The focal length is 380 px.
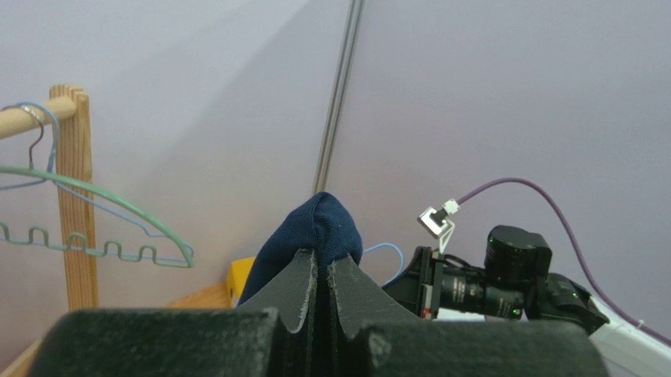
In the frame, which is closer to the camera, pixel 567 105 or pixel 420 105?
pixel 567 105

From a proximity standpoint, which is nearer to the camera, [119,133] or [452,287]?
[452,287]

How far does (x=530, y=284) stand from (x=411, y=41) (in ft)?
2.168

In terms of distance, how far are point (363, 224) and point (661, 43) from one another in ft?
2.530

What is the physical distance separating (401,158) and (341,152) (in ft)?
0.674

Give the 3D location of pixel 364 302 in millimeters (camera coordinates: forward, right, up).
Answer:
(83, 6, -25)

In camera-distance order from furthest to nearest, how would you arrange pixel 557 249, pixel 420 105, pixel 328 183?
pixel 328 183, pixel 420 105, pixel 557 249

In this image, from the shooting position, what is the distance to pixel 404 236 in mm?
1069

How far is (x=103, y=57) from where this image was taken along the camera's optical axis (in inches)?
24.84

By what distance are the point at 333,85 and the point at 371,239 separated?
1.520 ft

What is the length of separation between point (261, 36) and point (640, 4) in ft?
2.326

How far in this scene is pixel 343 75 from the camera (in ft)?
3.525

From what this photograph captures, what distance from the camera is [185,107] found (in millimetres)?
783

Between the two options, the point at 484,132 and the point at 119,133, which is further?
the point at 484,132

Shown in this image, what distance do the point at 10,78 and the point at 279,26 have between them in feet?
1.718

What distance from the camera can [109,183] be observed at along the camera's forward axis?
726mm

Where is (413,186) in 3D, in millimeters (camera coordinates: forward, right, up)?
(1016, 205, 6)

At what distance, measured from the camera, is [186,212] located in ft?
2.932

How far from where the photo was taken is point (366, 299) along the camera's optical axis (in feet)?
0.277

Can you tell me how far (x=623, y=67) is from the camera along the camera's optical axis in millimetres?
686

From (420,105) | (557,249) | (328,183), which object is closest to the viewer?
(557,249)

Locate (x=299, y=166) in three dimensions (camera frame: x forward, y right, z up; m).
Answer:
(1.133, -0.108, 0.066)

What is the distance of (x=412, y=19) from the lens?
3.021 ft
